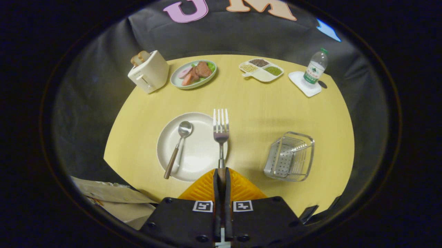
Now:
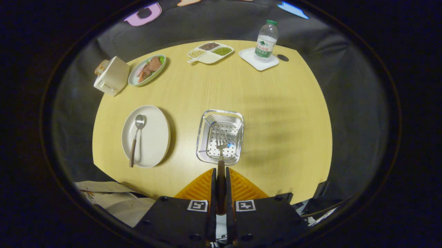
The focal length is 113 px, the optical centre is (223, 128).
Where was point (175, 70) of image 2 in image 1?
[227, 80]
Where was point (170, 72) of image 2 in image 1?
[221, 81]
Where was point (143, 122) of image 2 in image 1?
[190, 130]
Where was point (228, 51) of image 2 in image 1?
[279, 71]
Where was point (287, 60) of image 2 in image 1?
[325, 87]
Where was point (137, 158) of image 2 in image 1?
[175, 169]
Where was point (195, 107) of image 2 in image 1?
[252, 125]
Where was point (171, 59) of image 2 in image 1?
[220, 68]
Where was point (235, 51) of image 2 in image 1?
[284, 72]
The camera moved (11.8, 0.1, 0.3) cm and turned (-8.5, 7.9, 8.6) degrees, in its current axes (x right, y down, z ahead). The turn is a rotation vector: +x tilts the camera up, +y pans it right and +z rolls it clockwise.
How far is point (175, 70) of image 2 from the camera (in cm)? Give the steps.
In image 1: (227, 80)
Lens distortion: too large to triangulate
Depth ≈ 36.6 cm
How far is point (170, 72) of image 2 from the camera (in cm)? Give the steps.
In image 1: (221, 81)
Lens distortion: too large to triangulate
Depth ≈ 36.6 cm
